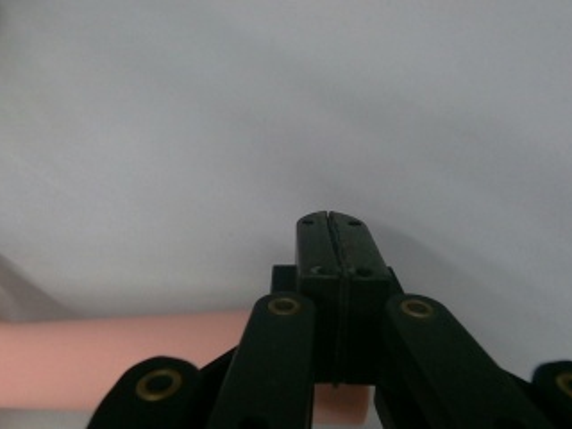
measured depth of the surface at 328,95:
6 inches
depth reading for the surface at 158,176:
5 inches
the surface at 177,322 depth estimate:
4 inches
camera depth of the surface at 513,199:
5 inches
